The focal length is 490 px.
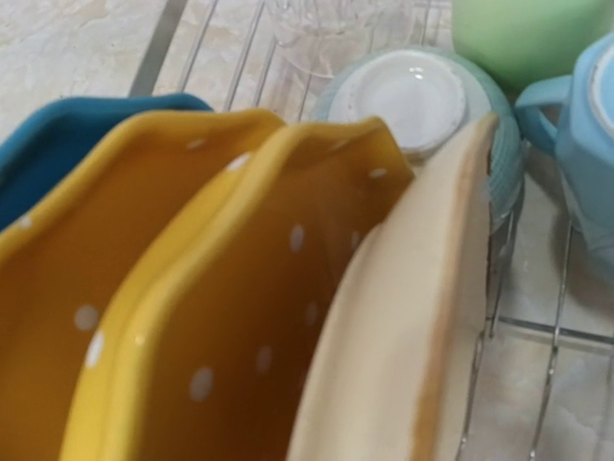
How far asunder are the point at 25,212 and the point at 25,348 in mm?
36

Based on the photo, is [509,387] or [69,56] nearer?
[509,387]

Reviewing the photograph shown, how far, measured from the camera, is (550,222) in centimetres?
24.4

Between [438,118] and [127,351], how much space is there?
6.10 inches

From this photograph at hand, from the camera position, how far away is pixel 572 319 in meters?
0.230

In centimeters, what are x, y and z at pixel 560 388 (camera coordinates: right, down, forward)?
(13.0, 7.9, 22.3)

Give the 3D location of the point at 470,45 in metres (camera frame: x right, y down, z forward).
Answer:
(0.084, -0.092, 0.228)

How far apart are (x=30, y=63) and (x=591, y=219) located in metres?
0.426

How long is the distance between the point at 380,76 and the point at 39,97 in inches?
11.78

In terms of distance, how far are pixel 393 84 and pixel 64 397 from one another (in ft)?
0.541

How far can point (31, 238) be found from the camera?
95mm

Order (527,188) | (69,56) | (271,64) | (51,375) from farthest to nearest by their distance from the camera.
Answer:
1. (69,56)
2. (271,64)
3. (527,188)
4. (51,375)

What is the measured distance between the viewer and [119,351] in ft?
0.234

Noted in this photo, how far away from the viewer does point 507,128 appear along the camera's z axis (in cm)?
20.0

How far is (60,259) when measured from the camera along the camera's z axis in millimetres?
108

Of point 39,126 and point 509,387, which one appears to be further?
point 509,387

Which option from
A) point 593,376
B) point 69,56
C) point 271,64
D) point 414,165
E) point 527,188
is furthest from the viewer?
point 69,56

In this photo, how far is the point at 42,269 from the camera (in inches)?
4.09

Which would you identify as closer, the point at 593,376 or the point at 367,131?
the point at 367,131

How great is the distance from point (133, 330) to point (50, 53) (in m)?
0.393

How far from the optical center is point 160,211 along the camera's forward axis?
13.2 cm

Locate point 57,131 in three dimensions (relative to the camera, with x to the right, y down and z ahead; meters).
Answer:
(-0.064, -0.026, 0.119)

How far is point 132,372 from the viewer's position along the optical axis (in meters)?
0.068
